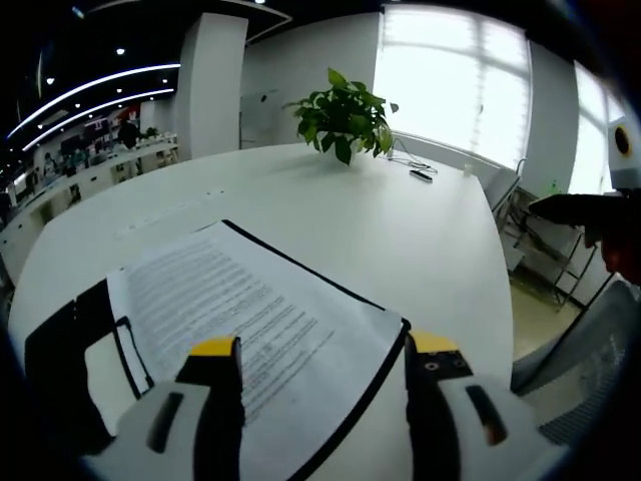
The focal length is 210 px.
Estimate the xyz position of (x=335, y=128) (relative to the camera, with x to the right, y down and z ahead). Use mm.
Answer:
(40, -375, 642)

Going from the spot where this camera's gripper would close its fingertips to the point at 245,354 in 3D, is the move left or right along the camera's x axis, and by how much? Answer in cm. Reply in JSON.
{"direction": "left", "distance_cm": 6.3}

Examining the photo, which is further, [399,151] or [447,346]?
[399,151]

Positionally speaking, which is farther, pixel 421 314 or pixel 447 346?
pixel 421 314

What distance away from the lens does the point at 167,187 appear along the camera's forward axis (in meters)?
0.475

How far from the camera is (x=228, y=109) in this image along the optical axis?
2.227 m

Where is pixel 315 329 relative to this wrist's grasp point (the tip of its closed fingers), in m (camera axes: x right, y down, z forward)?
(-0.009, 0.016, 0.050)

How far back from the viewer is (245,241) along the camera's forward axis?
10.81 inches

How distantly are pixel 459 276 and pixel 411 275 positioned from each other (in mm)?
84

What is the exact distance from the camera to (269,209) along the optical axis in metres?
0.381

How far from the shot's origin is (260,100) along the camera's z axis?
2.697 m

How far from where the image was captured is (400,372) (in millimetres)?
143

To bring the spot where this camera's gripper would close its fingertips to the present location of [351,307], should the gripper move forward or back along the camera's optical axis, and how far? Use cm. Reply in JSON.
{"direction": "forward", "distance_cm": 7.3}

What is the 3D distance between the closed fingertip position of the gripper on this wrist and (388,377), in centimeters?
7.8

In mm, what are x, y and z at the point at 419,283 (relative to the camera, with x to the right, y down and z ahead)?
(122, 55, 243)

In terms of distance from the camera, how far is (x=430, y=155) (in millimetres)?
1881

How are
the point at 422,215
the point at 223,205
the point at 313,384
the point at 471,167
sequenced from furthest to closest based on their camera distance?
the point at 471,167 → the point at 422,215 → the point at 223,205 → the point at 313,384

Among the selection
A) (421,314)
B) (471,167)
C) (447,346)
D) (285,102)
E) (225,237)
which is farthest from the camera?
(285,102)

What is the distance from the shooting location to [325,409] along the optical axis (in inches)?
4.21

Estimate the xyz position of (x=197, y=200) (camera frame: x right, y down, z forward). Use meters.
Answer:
(-0.275, -0.086, 0.400)

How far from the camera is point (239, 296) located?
0.190 m

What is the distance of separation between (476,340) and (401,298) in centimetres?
10.6

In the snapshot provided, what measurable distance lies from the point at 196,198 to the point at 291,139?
2.694 m

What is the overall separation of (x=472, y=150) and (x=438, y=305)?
7.274 feet

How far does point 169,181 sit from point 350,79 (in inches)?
95.35

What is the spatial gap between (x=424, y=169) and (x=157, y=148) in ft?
8.439

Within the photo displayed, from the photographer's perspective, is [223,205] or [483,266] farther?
[223,205]
